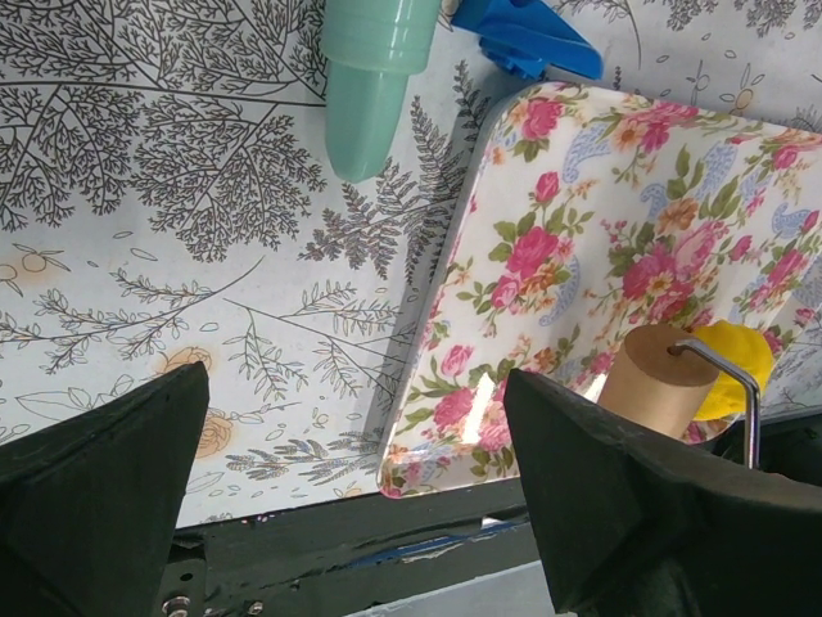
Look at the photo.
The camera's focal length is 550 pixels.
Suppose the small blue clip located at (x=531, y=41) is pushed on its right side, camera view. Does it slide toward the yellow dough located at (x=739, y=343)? no
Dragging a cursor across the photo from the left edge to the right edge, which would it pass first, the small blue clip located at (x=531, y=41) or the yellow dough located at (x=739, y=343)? the small blue clip
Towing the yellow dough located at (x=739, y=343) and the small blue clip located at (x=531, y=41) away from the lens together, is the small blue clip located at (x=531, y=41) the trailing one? yes
